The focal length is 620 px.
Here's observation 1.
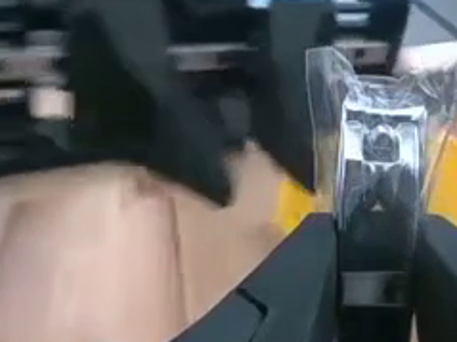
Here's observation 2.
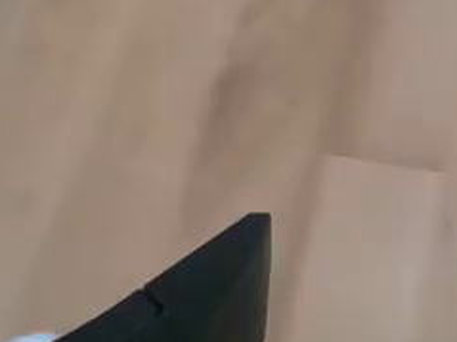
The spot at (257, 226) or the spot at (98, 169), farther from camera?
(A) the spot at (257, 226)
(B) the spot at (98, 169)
B
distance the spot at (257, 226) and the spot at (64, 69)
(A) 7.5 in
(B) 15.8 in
A
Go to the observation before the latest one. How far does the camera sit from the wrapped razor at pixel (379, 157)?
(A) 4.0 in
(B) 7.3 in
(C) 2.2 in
A
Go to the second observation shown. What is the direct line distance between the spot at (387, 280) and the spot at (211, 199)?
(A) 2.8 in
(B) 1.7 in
A
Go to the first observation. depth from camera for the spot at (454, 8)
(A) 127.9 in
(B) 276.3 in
A
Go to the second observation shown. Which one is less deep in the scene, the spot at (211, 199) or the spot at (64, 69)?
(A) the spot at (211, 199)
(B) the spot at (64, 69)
A
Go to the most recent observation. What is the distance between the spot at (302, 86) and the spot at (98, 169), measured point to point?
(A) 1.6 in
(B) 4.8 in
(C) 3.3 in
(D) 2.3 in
C
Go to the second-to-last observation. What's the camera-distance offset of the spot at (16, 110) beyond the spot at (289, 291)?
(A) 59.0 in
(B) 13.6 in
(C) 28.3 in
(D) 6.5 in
D
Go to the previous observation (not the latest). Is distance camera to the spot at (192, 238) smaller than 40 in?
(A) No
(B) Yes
B
